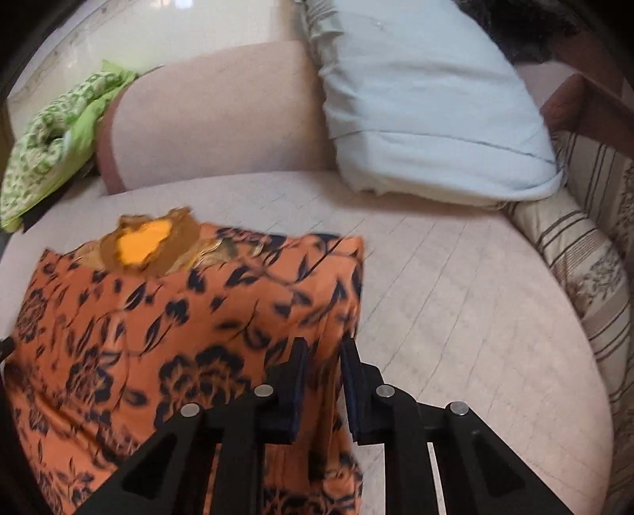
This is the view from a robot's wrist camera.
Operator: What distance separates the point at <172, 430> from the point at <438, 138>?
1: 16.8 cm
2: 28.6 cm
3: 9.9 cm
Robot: 2: 28.6 cm
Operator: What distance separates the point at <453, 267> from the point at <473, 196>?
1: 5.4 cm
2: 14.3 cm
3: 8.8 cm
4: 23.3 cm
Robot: 3: 8.8 cm
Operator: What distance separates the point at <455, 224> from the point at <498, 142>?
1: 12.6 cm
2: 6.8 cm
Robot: 1: 12.6 cm
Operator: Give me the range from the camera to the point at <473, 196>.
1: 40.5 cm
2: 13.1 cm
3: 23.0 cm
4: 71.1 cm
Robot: 3: 23.0 cm
